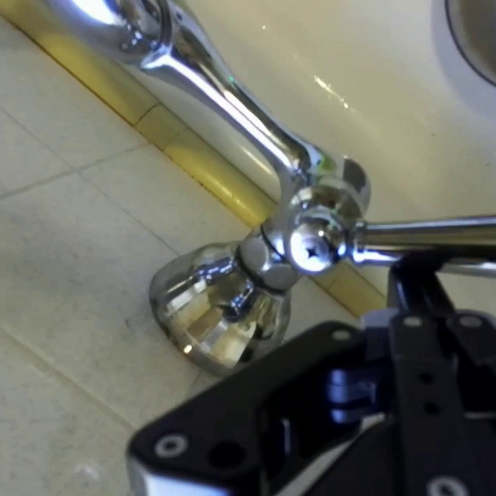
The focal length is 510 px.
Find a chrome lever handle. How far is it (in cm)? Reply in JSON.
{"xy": [483, 245], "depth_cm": 14.7}
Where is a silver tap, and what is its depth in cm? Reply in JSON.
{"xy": [218, 291], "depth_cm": 22.9}
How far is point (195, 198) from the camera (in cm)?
33.8
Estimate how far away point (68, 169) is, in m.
0.259
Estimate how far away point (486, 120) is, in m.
0.478
